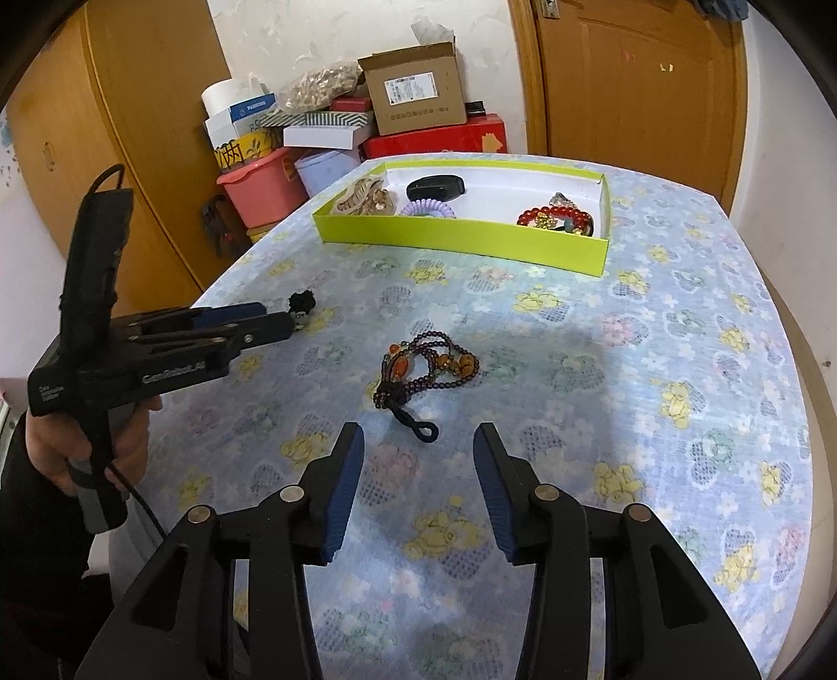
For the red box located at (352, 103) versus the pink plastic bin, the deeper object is the pink plastic bin.
